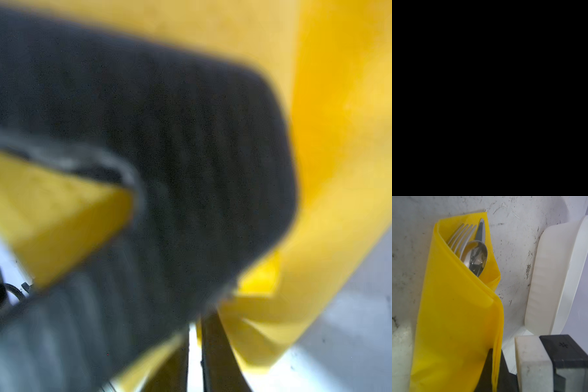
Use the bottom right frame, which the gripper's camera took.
What would it take, sideways and vertically, for the arm to point at the fork at (460,236)? [inches] Count right and down as positive. Answer: -1.2, -3.4
left shift needed to align gripper with the white tray at (554,281)? (yes/no) Answer: no
What is the projected distance from the fingertips to the fork at (460,236) along the approach direction? [inches] Answer: 2.0
With 2.1 inches more along my pointing direction, would I still be short of the white tray at (554,281)? (yes/no) Answer: yes
